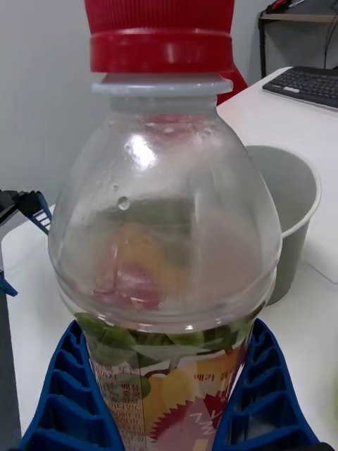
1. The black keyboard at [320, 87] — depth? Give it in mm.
848 millimeters.
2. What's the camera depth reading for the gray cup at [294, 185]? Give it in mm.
422 millimeters.
